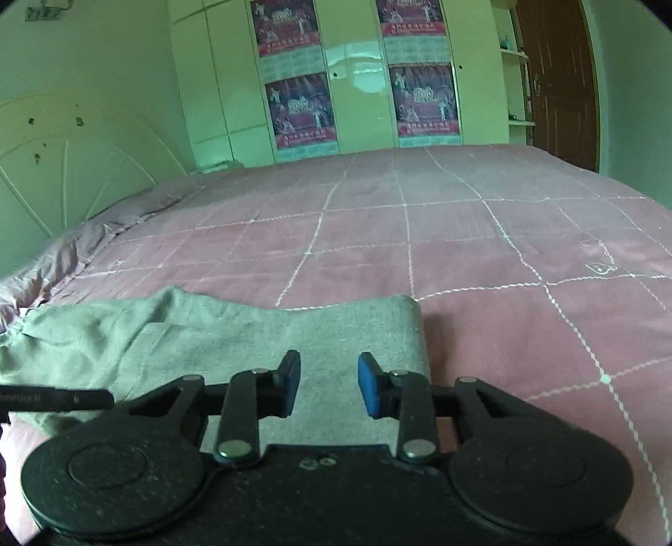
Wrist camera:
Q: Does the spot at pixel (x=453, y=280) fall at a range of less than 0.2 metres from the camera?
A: nope
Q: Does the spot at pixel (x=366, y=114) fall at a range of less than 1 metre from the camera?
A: nope
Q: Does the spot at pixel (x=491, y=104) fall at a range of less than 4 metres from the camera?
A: yep
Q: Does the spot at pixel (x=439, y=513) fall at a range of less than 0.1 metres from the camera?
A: yep
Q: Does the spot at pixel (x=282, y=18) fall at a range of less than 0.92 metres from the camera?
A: nope
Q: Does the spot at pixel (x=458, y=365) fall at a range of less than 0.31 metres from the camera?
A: yep
